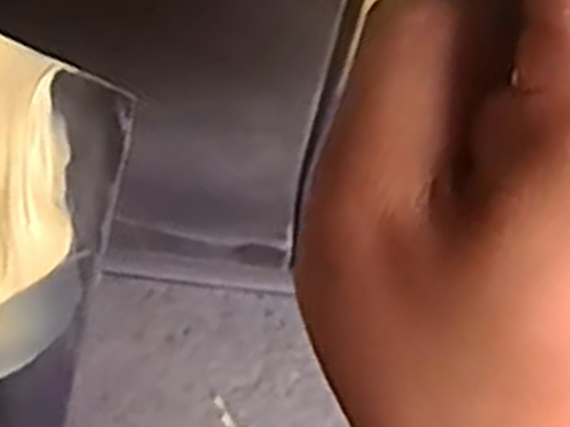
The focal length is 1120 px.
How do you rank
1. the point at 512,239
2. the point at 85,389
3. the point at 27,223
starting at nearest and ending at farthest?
the point at 512,239, the point at 27,223, the point at 85,389

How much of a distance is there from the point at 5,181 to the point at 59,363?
0.049m

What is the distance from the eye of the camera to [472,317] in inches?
6.69

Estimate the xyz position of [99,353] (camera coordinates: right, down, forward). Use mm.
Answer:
(-162, 123, 974)

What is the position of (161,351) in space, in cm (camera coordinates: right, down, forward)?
(-10.9, 12.2, 99.0)

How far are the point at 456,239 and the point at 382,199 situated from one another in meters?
0.014

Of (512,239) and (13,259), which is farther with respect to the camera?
(13,259)

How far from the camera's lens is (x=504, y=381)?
17.3 centimetres

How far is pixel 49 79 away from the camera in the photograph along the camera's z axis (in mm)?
242

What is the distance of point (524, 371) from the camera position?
17.1 cm

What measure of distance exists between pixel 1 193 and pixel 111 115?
0.098 ft

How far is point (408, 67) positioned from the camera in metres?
0.182

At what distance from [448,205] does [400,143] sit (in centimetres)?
1.3

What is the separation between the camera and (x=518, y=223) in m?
0.165

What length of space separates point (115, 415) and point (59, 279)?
0.721m

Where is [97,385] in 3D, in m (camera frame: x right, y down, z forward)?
(-0.162, 0.149, 0.962)

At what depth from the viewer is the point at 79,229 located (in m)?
0.253

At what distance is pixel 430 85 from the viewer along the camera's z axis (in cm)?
18.1

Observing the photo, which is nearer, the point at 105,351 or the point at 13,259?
the point at 13,259

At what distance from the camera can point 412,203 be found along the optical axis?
175mm

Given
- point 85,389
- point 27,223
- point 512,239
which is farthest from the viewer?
point 85,389
